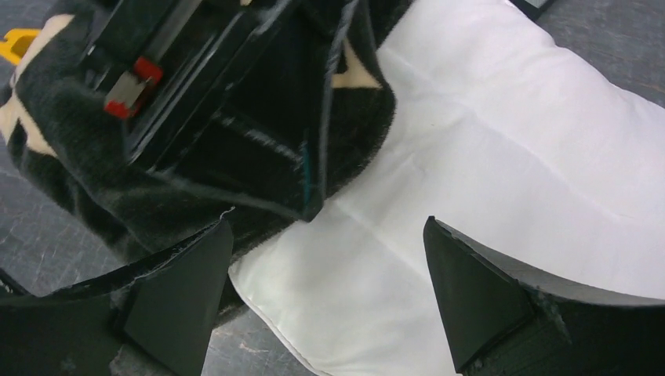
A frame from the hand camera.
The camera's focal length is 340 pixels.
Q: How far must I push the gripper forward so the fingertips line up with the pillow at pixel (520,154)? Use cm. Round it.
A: 9 cm.
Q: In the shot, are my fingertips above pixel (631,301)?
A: Yes.
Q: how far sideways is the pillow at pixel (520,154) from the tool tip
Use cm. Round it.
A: 14 cm right.
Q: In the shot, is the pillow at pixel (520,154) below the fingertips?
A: No.
